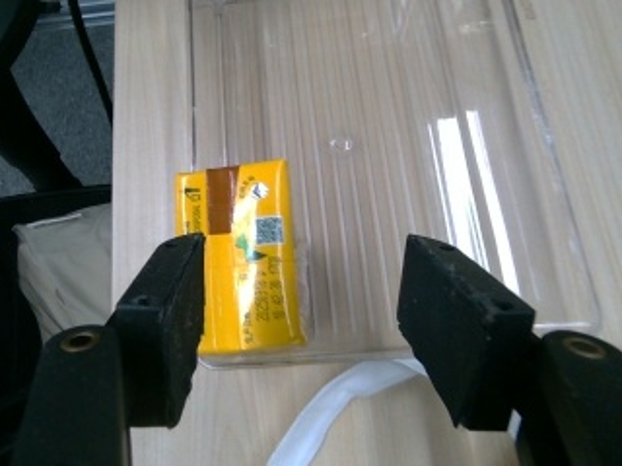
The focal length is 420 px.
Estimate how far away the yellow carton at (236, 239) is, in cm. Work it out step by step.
Actual size ≈ 6.2 cm
Edge pixels: (229, 167), (247, 351)
Size in pixels = √((247 − 229)² + (351 − 167)²) = 185 px
Distance = focal length × actual size / size in pixels = 420 × 6.2 / 185 = 14.1 cm
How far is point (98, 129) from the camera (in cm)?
101.9
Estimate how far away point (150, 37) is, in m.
0.307
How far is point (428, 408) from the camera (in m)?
0.224
